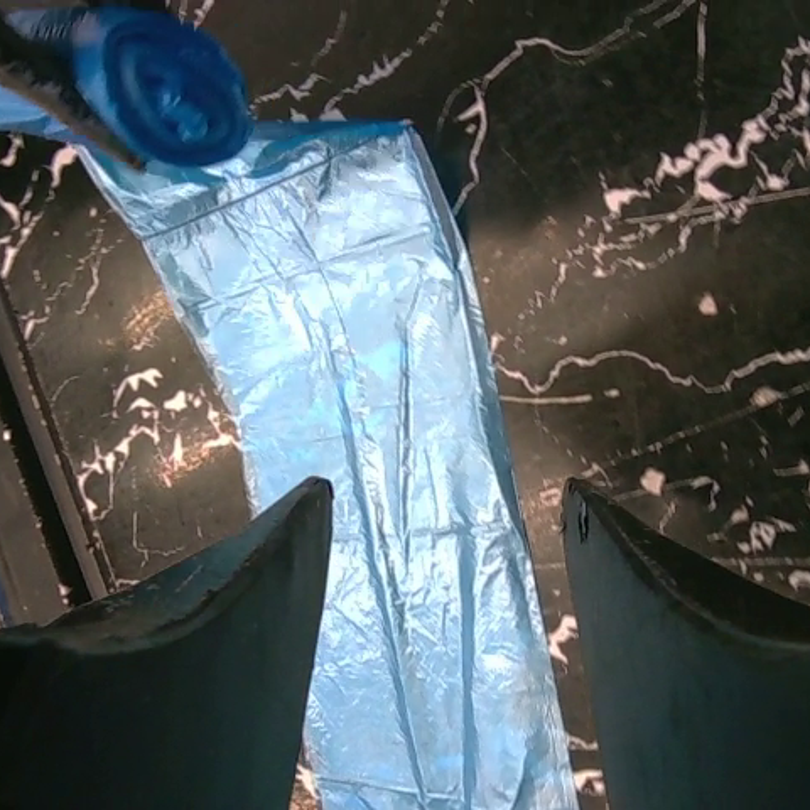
To be level with the sheet @ (367, 490), the gripper must still advance 4.6 centimetres.
The off-center distance of the roll @ (166, 81) from the gripper centerline is 5.3 centimetres to the left.
The side-to-side move that centers the gripper on the sheet @ (367, 490) is 2.9 centimetres to the left.
Measured along the approach axis, the fingertips are short of the roll @ (166, 81) by 4.7 centimetres.
